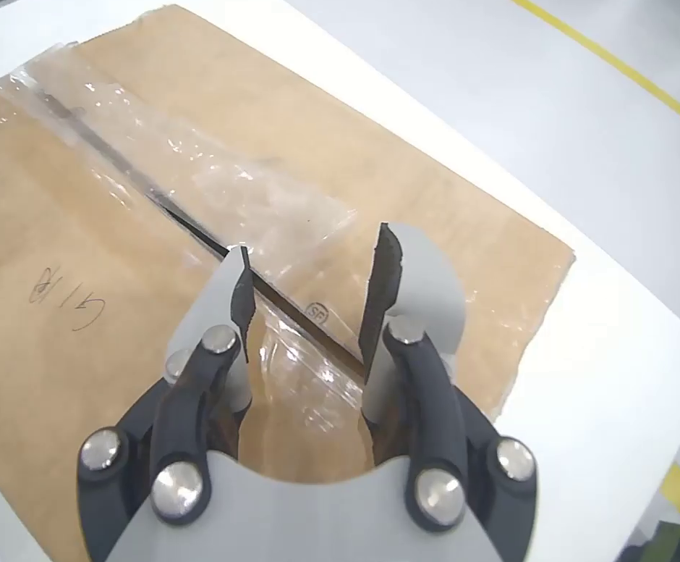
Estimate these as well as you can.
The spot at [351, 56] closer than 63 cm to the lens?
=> Yes.
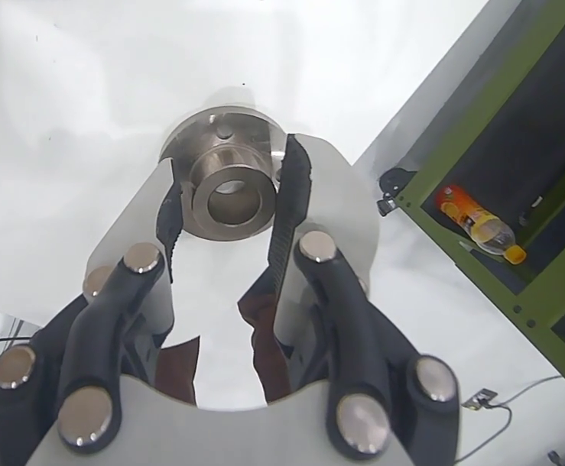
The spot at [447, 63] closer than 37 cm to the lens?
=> No.
